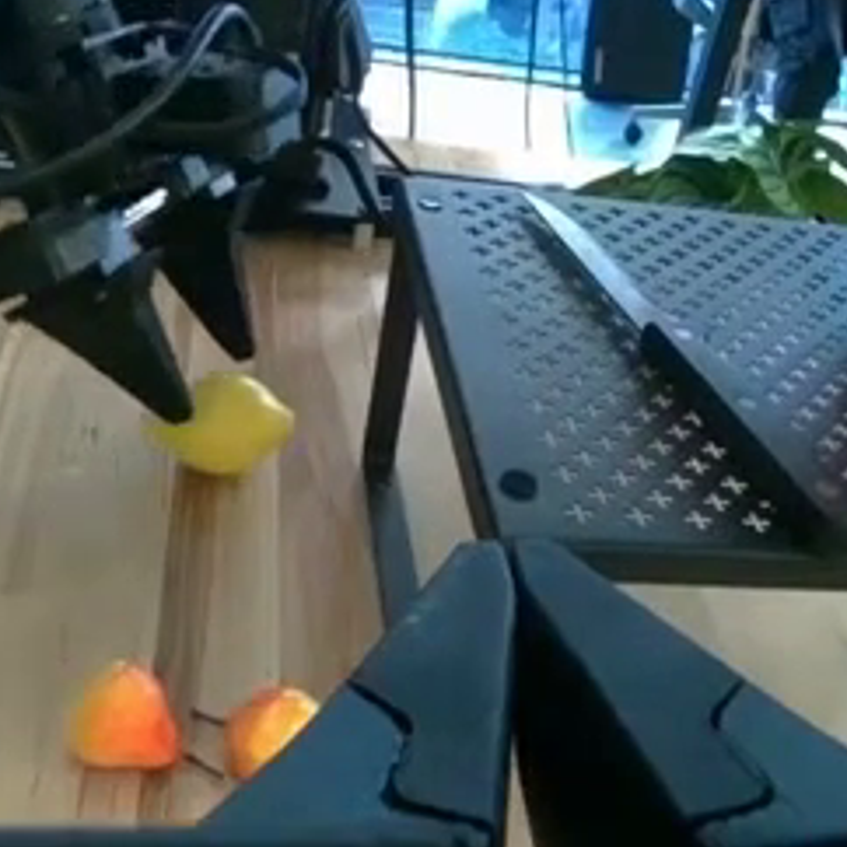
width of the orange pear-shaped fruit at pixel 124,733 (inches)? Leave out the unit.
1.1
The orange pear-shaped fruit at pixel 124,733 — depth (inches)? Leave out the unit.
13.7
